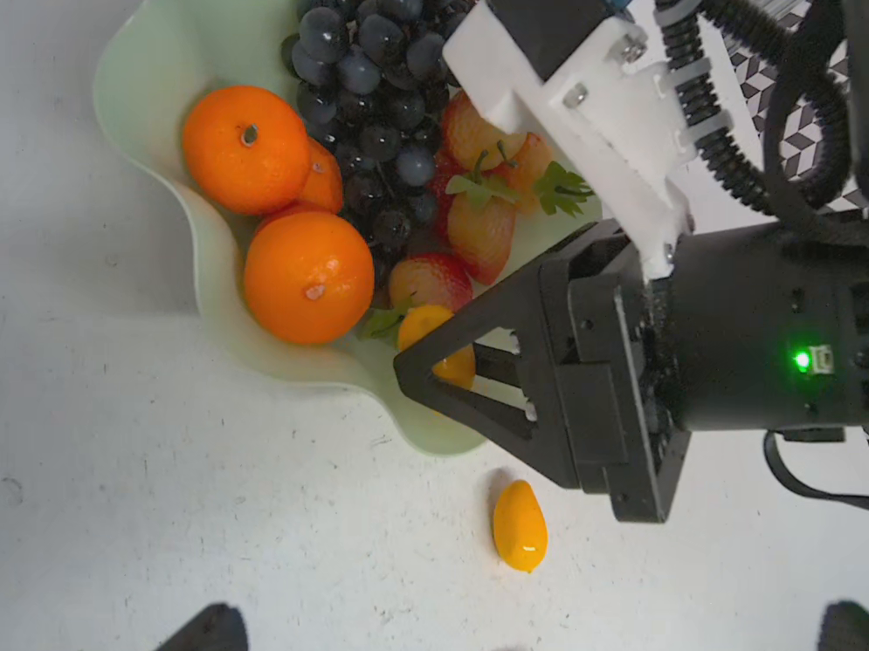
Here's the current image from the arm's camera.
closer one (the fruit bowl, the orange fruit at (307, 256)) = orange fruit
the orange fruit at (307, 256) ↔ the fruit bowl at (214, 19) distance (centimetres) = 10.2
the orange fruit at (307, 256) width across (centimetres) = 4.3
